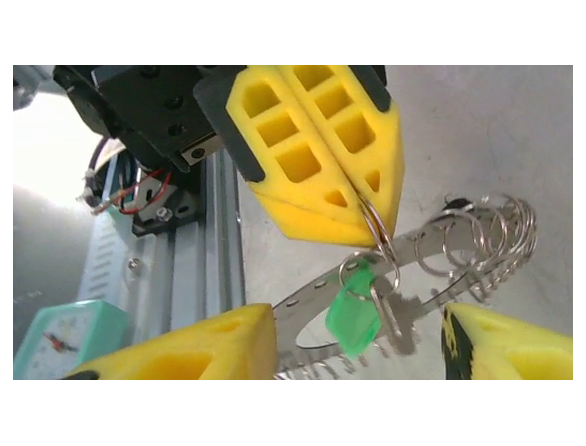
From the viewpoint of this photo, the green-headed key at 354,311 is 5.0 inches away.
